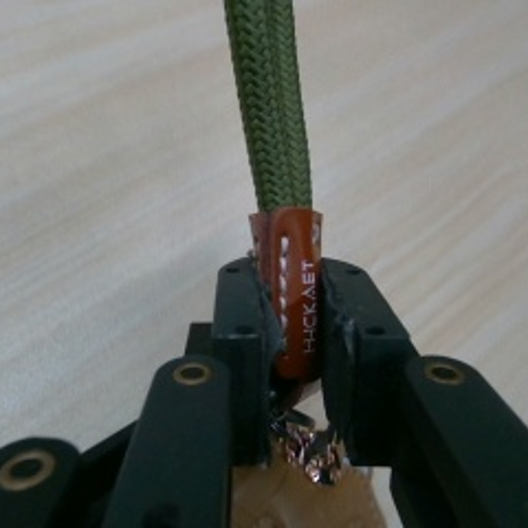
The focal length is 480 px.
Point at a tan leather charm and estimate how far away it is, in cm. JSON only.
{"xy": [284, 227], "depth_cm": 9.4}
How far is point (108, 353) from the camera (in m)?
0.133
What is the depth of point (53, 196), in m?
0.149
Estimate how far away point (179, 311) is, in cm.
14.2
